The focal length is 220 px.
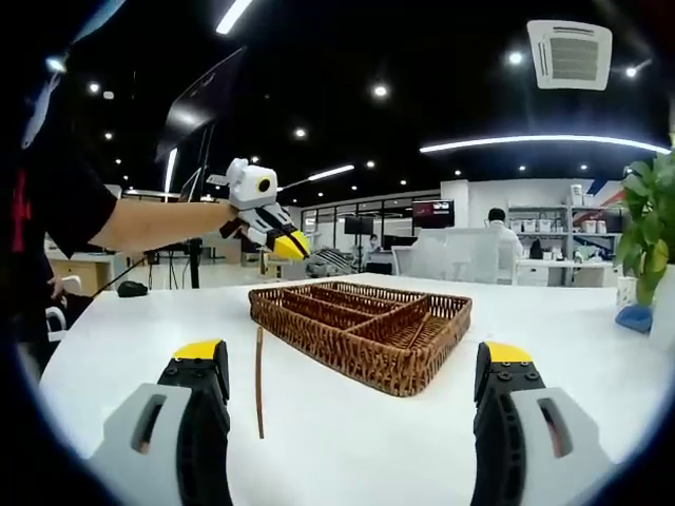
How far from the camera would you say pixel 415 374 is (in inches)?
6.97

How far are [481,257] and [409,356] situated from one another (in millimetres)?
887

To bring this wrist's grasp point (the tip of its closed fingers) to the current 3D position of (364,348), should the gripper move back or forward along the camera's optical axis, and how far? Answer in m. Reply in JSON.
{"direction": "forward", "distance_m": 0.078}

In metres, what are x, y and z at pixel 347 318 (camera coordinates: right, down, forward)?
(-0.002, 0.114, 0.334)

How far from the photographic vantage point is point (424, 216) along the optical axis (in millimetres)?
3025

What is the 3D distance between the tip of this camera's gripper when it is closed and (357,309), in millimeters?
301

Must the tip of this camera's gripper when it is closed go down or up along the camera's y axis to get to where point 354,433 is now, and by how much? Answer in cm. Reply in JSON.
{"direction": "down", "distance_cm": 9.7}

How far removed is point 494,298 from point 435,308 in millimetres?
304

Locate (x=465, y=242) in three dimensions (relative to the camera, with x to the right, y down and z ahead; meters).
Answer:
(0.552, -0.014, 0.949)

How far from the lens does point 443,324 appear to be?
1.185 ft

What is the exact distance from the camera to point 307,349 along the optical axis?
267 mm

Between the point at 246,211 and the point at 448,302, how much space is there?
1.314ft

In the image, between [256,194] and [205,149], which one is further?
[205,149]

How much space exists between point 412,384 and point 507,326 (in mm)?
286

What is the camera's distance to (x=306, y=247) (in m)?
0.337

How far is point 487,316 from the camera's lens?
1.309ft

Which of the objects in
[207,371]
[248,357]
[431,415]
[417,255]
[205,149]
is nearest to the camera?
[207,371]

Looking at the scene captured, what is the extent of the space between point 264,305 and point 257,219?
14.3 cm

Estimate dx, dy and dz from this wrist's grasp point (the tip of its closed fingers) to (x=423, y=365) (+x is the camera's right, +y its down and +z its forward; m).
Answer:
(0.059, 0.057, 0.053)

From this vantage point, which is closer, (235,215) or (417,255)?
(235,215)

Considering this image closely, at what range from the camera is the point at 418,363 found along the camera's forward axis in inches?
6.95

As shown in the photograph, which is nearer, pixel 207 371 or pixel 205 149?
pixel 207 371

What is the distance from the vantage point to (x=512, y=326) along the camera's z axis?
1.052ft

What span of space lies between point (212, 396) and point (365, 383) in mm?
185

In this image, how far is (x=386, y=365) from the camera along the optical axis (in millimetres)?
188

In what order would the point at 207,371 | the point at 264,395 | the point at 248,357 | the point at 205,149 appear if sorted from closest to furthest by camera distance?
the point at 207,371 → the point at 264,395 → the point at 248,357 → the point at 205,149

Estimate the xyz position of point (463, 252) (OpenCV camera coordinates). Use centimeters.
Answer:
(53.6, 3.0, 94.3)
